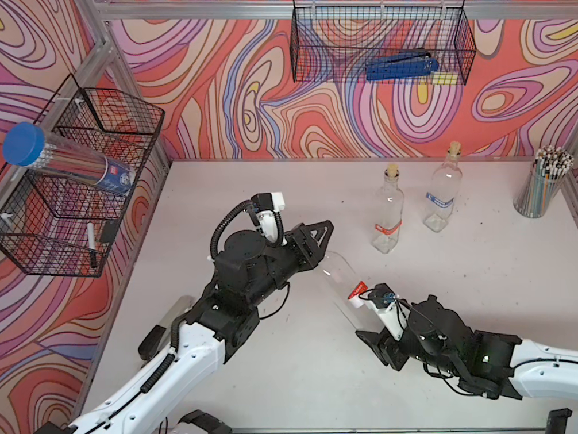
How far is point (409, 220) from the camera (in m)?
1.103
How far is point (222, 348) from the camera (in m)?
0.552
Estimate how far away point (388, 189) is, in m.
0.884
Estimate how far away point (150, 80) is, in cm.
105.2
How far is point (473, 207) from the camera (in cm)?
112.5
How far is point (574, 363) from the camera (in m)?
0.520
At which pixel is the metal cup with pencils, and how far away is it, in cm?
(532, 199), 105.7 cm
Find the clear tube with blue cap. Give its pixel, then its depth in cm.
(26, 143), 63.8 cm
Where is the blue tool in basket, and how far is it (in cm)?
(403, 65), 92.2 cm
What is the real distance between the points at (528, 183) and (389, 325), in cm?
57.7
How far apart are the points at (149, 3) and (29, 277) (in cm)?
59.9
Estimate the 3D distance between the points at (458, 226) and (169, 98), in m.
0.821
